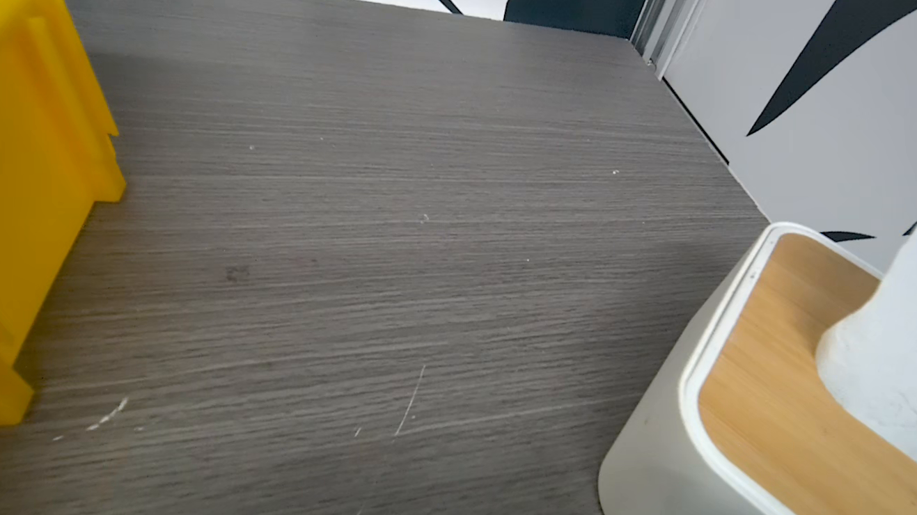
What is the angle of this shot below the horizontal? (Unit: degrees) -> Roughly 44 deg
